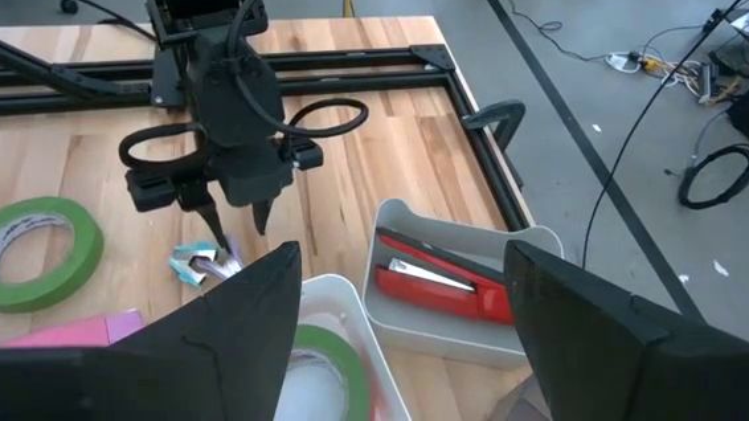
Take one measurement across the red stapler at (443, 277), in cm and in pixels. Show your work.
Physical span ≈ 6.1 cm
Edge pixels: (433, 309), (452, 253)
Apparent span = √((452 - 433)² + (309 - 253)²) = 59 px
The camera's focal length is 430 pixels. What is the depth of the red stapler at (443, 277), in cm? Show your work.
Distance = focal length · physical span / apparent span = 430 · 6.1 / 59 = 44.5 cm
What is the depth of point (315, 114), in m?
0.615
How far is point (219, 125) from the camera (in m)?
0.308
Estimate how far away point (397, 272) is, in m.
0.446
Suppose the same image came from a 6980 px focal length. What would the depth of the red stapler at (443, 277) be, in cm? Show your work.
Distance = focal length · physical span / apparent span = 6980 · 6.1 / 59 = 721.7 cm
